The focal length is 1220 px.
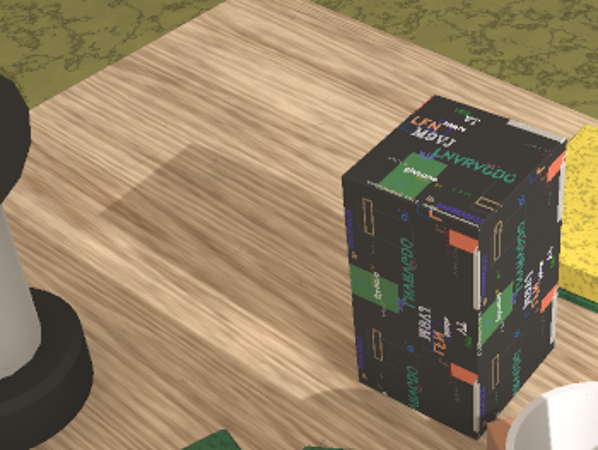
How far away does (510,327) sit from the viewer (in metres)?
0.54

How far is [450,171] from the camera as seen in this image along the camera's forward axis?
50.9 cm

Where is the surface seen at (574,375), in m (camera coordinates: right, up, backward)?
(0.132, -0.072, -0.586)

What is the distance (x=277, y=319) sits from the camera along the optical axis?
63.5 cm

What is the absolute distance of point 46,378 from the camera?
56.8 cm

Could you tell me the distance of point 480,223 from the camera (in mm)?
482

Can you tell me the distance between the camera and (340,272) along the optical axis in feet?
2.16

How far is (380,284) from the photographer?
54.0 cm

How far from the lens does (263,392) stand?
596 millimetres

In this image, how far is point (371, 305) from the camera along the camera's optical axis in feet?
1.81
